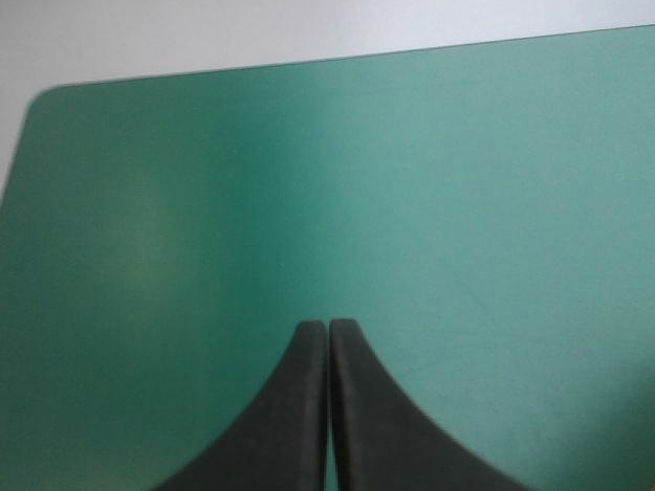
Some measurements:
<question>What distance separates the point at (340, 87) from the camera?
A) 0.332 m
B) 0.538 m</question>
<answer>B</answer>
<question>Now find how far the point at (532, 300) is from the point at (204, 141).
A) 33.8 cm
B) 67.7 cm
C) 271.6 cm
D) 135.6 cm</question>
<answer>A</answer>
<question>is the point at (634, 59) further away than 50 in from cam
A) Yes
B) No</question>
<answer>B</answer>
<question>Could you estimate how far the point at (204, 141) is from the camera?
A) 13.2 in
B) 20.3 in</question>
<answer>B</answer>
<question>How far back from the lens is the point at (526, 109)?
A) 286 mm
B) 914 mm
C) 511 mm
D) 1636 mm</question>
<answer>C</answer>
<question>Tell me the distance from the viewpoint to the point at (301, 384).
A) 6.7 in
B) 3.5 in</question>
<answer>B</answer>
